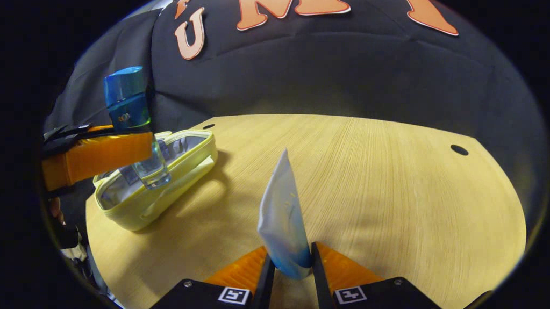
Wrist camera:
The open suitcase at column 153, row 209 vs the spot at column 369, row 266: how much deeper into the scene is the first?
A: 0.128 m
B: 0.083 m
B
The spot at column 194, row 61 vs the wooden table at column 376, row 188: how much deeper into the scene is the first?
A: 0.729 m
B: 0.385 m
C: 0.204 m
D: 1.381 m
B
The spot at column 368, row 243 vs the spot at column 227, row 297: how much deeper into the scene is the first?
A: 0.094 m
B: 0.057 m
A
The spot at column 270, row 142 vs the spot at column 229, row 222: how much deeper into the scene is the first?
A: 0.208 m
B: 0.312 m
A
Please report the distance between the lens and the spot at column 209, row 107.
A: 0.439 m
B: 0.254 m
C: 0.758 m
C
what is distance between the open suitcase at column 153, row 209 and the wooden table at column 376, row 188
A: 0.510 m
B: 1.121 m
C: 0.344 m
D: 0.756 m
C
